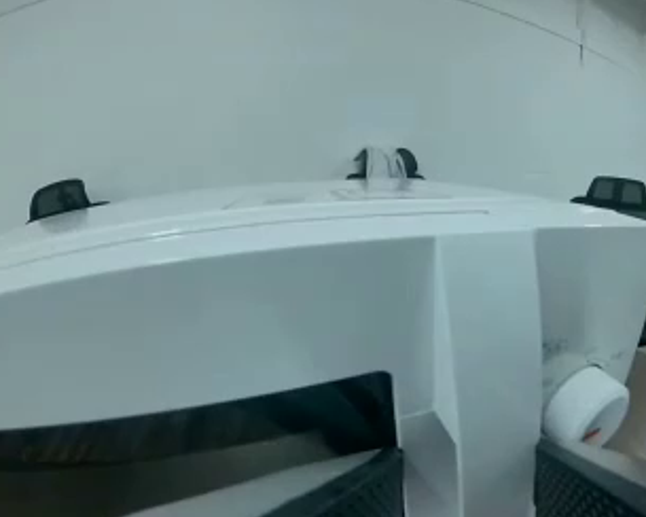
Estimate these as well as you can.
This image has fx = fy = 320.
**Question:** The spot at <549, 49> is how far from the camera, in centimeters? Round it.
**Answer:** 177

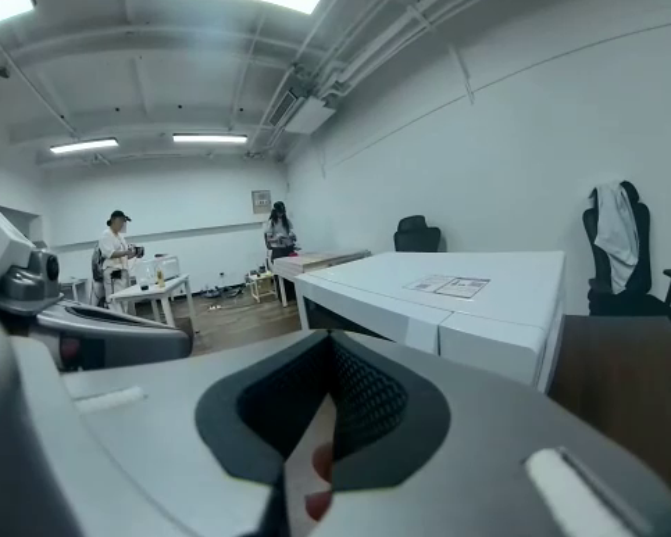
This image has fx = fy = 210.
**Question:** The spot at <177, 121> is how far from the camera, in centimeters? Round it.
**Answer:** 258

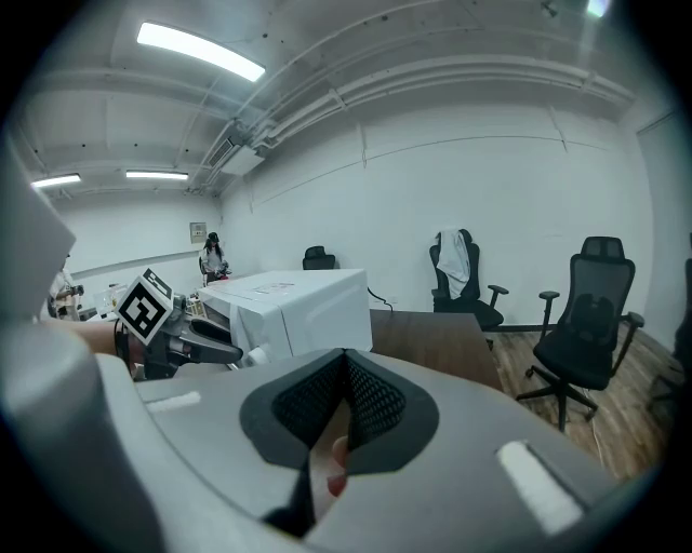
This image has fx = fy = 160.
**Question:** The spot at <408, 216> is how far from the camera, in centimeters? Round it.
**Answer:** 174

